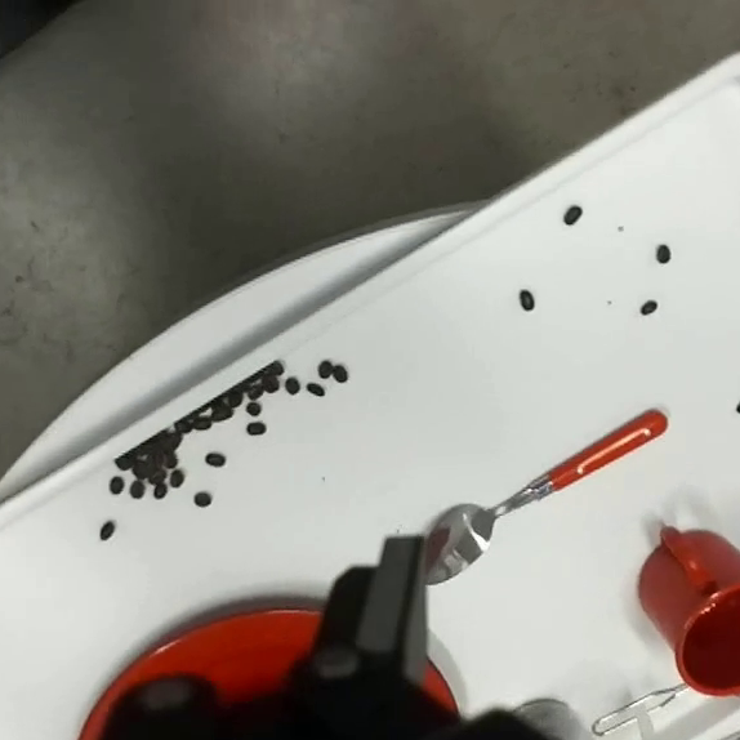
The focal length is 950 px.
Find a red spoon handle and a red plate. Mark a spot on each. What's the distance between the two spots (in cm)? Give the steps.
Red spoon handle: pixel (646, 427), depth ≈ 62.3 cm
Red plate: pixel (245, 649), depth ≈ 59.5 cm
Difference across the image ≈ 29.2 cm
Depth difference = 62.3 − 59.5 = 2.8 cm
Total distance = √(difference across the image² + depth difference²) = √(29.2² + 2.8²) = 29.3 cm
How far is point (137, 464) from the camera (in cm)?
55.2
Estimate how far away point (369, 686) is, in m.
0.112
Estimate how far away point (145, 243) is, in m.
1.302
